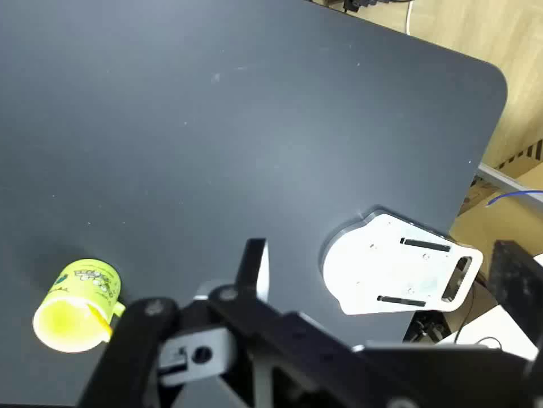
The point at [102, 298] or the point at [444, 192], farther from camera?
The point at [444, 192]

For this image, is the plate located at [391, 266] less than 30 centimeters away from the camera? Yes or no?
No

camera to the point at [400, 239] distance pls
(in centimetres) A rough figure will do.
67 centimeters

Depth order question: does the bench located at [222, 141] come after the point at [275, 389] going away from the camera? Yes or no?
Yes

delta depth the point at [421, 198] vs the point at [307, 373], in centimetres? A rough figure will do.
59 centimeters

